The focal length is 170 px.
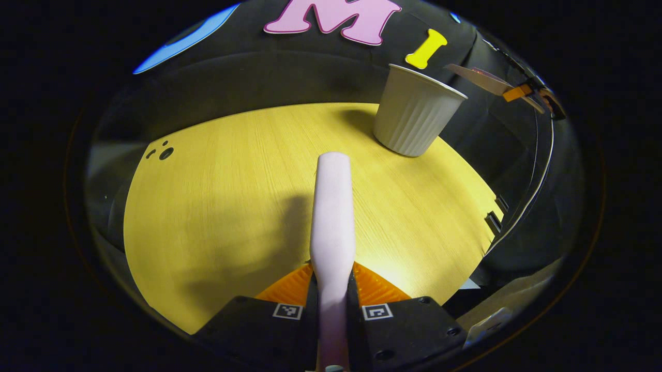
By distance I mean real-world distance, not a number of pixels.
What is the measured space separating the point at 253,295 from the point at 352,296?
0.472 ft

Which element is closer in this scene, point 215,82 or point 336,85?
point 215,82

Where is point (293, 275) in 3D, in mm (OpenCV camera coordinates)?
(-30, 79, 113)

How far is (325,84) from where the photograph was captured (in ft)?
1.268

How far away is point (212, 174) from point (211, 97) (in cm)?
25.2

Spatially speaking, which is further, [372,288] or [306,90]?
[306,90]

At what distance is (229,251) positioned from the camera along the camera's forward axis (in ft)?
0.583

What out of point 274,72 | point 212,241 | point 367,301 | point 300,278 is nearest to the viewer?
point 367,301

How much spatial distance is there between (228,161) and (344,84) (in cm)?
39.5

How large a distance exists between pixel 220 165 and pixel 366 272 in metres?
0.305

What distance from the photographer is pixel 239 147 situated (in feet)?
0.970

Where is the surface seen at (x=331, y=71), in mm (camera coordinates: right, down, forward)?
(2, -361, 344)

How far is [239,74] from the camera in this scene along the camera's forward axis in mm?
257

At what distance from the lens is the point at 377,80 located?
384 mm

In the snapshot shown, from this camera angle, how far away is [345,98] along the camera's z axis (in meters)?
0.456

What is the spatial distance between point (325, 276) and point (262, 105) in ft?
1.569

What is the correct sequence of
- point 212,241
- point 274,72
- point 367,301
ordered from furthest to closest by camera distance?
point 274,72, point 212,241, point 367,301

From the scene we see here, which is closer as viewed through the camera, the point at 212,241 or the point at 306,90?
the point at 212,241

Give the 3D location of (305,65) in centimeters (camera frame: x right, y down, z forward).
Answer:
(-6.2, -35.2, 30.5)

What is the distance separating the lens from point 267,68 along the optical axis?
276 millimetres

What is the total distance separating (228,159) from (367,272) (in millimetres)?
307

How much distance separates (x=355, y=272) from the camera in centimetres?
11.8

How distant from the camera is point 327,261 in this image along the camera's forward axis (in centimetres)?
10.4
